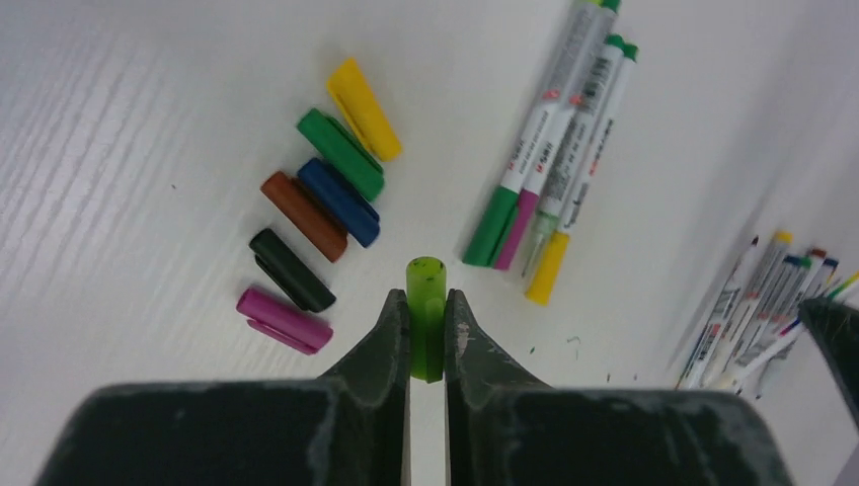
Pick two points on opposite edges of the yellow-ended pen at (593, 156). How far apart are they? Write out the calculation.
Actual size ≈ 13.7 cm
Edges: (535, 302), (637, 48)
Size in pixels = √((637 - 535)² + (302 - 48)²) = 274 px
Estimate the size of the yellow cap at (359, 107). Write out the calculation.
Actual size ≈ 3.9 cm
Edges: (338, 68), (387, 160)
Size in pixels = √((387 - 338)² + (160 - 68)²) = 104 px
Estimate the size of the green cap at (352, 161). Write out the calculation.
Actual size ≈ 4.1 cm
Edges: (305, 114), (381, 190)
Size in pixels = √((381 - 305)² + (190 - 114)²) = 107 px
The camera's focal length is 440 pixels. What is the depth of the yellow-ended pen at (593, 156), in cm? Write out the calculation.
Depth = focal length · actual size / size in pixels = 440 · 13.7 / 274 = 22.0 cm
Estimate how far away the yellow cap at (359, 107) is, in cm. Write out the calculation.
Depth = focal length · actual size / size in pixels = 440 · 3.9 / 104 = 16.5 cm
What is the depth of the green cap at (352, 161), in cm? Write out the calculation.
Depth = focal length · actual size / size in pixels = 440 · 4.1 / 107 = 16.9 cm
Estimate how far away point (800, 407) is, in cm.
41.6
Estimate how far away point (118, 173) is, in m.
0.151
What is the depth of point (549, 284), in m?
0.231
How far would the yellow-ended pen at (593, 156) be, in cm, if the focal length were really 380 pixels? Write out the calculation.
Depth = focal length · actual size / size in pixels = 380 · 13.7 / 274 = 19.0 cm
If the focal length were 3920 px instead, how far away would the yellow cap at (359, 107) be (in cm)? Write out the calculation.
Depth = focal length · actual size / size in pixels = 3920 · 3.9 / 104 = 147.0 cm
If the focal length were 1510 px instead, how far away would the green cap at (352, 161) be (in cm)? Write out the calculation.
Depth = focal length · actual size / size in pixels = 1510 · 4.1 / 107 = 57.9 cm
